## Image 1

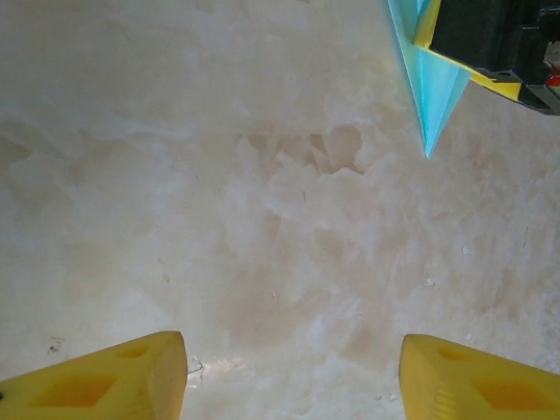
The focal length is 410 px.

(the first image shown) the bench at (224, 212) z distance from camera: 17.9 centimeters
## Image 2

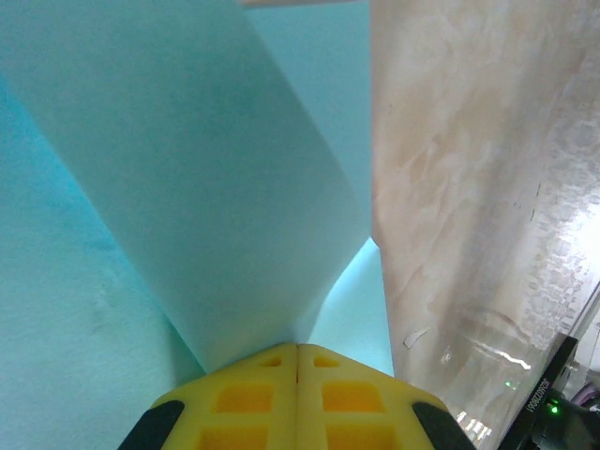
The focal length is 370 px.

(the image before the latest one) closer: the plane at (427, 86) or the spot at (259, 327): The spot at (259, 327)
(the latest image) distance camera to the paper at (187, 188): 6.5 centimeters
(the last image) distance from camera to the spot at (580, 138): 22.2 centimeters
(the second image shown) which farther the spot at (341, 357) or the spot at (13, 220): The spot at (341, 357)
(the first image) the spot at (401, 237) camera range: 26.1 centimeters
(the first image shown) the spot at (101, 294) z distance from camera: 15.0 centimeters
